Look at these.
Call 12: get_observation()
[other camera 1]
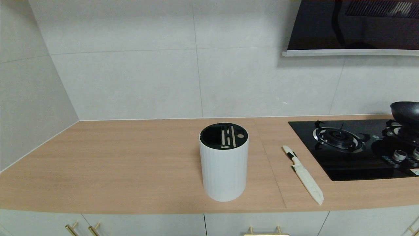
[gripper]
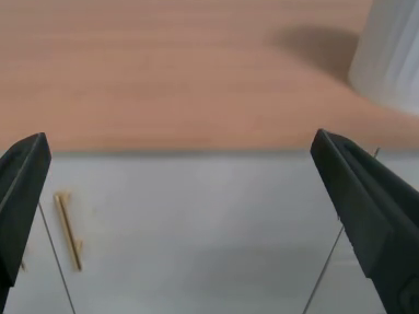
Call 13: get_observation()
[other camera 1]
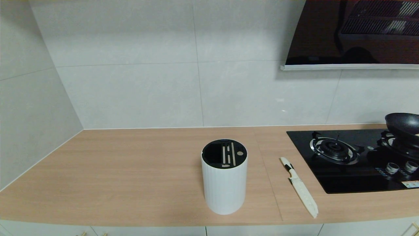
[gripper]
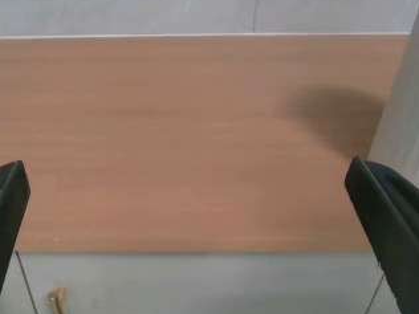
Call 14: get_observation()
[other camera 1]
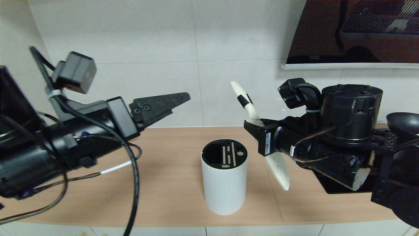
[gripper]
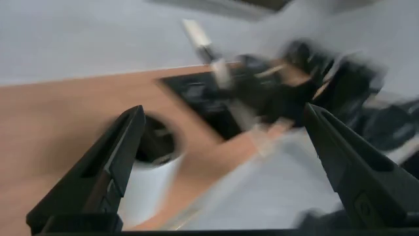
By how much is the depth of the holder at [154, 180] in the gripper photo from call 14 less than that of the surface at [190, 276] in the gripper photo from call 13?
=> 9 centimetres
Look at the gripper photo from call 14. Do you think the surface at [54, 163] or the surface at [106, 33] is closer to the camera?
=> the surface at [54, 163]
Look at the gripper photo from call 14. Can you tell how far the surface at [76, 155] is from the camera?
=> around 51 centimetres
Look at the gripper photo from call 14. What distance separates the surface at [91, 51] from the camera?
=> around 75 centimetres
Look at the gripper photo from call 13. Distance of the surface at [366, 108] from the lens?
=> around 66 centimetres
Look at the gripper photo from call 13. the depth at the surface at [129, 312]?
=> around 47 centimetres
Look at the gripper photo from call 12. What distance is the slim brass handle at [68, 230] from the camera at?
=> around 43 centimetres
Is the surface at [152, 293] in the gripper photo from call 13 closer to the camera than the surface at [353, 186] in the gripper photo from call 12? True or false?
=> false
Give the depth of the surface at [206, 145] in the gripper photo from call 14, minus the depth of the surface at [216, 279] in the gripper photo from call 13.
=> 31 centimetres
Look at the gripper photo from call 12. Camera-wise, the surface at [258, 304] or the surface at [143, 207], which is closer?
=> the surface at [143, 207]
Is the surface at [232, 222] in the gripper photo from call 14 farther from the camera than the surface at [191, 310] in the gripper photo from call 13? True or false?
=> true
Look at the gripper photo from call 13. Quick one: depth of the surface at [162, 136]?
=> around 58 centimetres
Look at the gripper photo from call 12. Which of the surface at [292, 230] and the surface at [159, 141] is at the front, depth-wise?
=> the surface at [159, 141]
